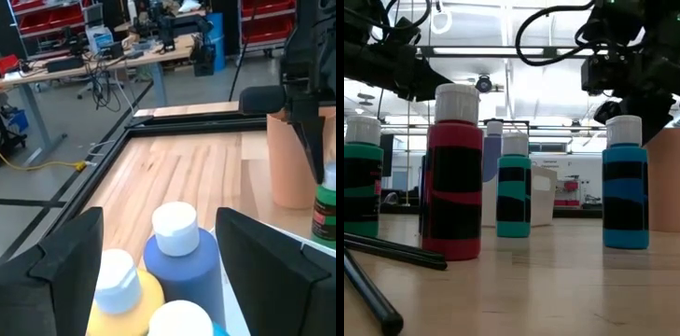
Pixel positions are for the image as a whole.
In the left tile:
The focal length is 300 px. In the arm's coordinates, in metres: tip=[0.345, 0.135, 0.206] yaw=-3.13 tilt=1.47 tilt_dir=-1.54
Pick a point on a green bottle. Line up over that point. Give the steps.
Green bottle: at (331, 204)
Spot straight below the gripper: (183, 328)
Error right in the picture: about 0.168 m
Error up in the picture: about 0.175 m
Picture right, in the arm's axes = (cos(yaw), sin(yaw)) = (cos(-3.13), sin(-3.13)) = (-1.000, -0.012)
Picture up, in the arm's axes = (-sin(yaw), cos(yaw)) = (0.012, -1.000)
Move = error right * picture right + error up * picture up = 0.168 * (-1.000, -0.012) + 0.175 * (0.012, -1.000) = (-0.166, -0.177) m
Target = tip + move = (0.345, 0.135) + (-0.166, -0.177) = (0.179, -0.042) m
Distance to move = sqrt((-0.166)^2 + (-0.177)^2) = 0.243 m
Already lined up (within 0.02 m)? 0.243 >= 0.02, so no
